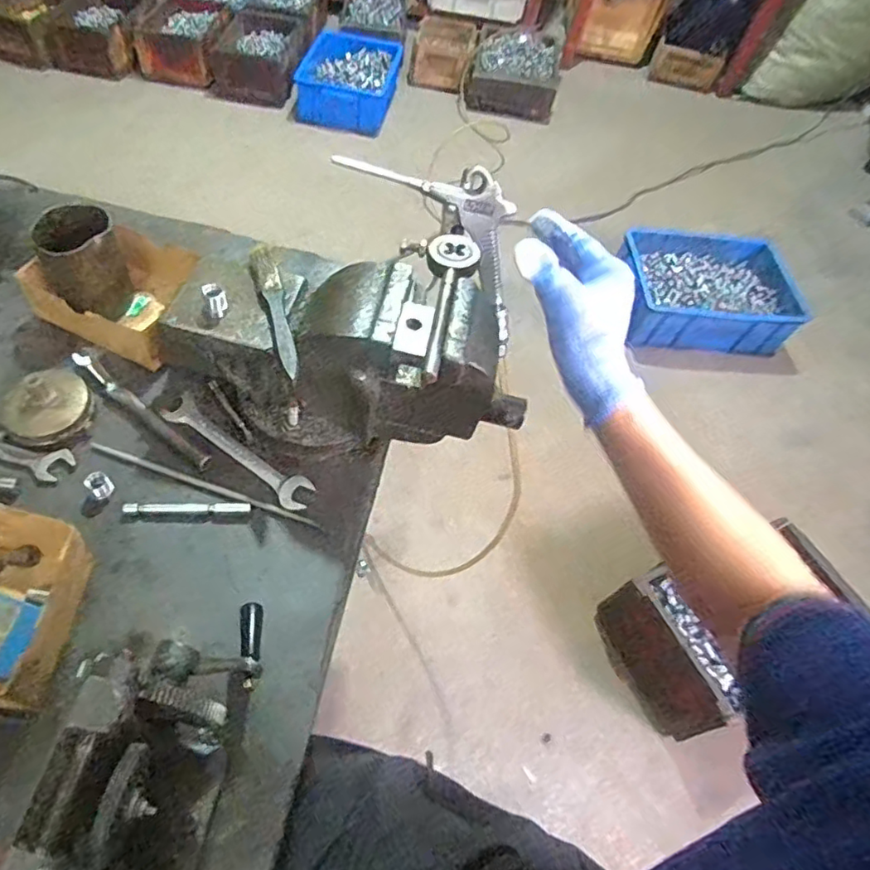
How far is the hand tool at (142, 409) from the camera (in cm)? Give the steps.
Opposite edges: (71, 354), (204, 469)
Actual size across the line of sight ≈ 16.8 cm
Size in the image = sqrt((204 - 71)^2 + (469 - 354)^2) = 176 px
Focal length ≈ 590 px
Distance from the camera = focal length * actual size / size in the image = 590 * 16.8 / 176 = 56.3 cm
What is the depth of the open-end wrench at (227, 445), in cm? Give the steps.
Opposite edges: (159, 408), (303, 511)
Actual size across the line of sight ≈ 16.7 cm
Size in the image = sqrt((303 - 159)^2 + (511 - 408)^2) = 177 px
Distance from the camera = focal length * actual size / size in the image = 590 * 16.7 / 177 = 55.7 cm
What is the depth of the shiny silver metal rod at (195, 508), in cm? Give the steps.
Opposite edges: (122, 508), (251, 507)
Actual size across the line of sight ≈ 11.3 cm
Size in the image = sqrt((251 - 122)^2 + (508 - 507)^2) = 129 px
Distance from the camera = focal length * actual size / size in the image = 590 * 11.3 / 129 = 51.7 cm
